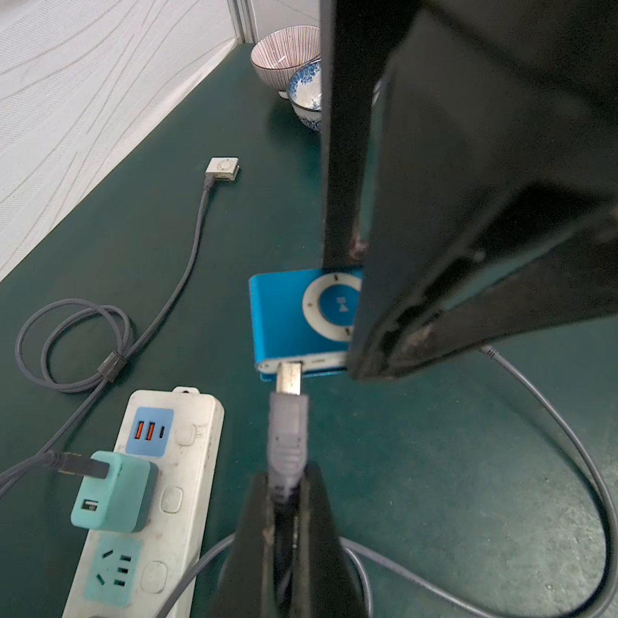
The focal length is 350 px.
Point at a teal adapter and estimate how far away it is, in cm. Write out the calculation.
Location: (115, 498)
Edges: (81, 485), (150, 502)
Apparent size = sqrt((150 - 81)^2 + (502 - 485)^2) = 71 px
True size ≈ 4.5 cm
Distance from the camera = focal length * true size / apparent size = 350 * 4.5 / 71 = 22.2 cm
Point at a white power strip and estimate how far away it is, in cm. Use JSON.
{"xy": [132, 567], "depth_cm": 22.8}
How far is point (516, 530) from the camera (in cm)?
22.3
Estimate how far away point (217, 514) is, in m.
0.261
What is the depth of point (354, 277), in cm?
10.8
